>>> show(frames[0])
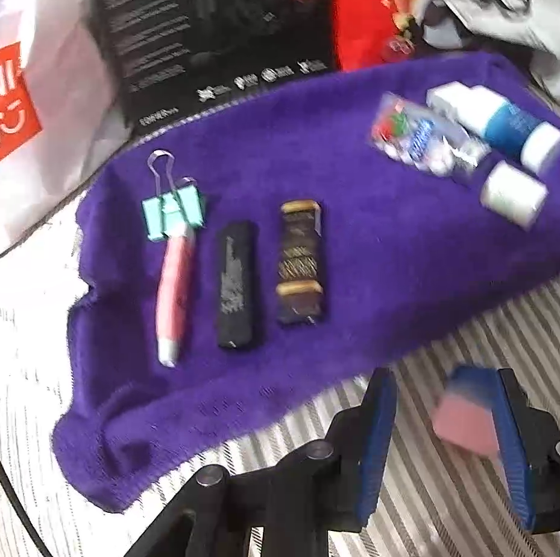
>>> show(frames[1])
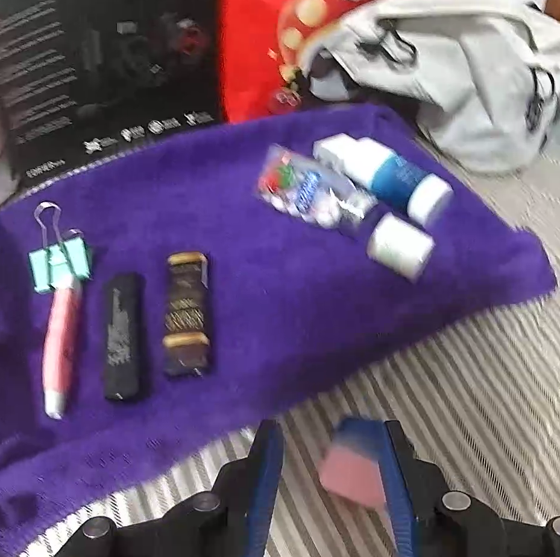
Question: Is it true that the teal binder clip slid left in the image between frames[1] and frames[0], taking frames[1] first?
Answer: No

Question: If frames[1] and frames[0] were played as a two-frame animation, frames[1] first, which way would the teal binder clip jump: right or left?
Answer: Right

